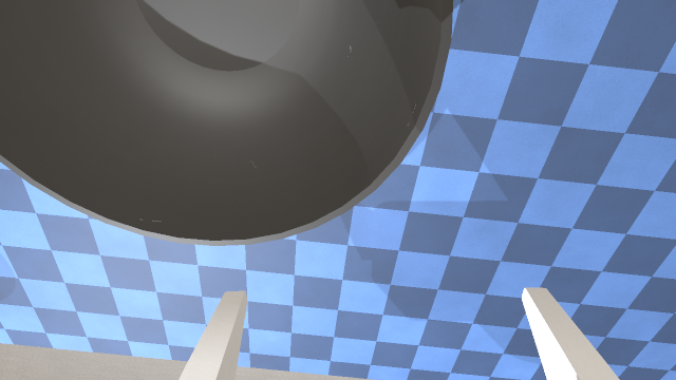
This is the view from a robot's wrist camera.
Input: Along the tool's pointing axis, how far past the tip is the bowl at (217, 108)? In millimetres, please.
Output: About 95 millimetres
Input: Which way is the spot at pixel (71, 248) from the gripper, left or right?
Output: Left
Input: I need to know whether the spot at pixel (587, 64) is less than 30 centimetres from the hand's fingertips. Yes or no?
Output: Yes
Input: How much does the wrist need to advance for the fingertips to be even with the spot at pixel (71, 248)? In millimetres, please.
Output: About 112 millimetres
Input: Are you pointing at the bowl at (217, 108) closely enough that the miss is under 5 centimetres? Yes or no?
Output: No
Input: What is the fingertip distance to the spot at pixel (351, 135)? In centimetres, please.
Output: About 7.0 centimetres
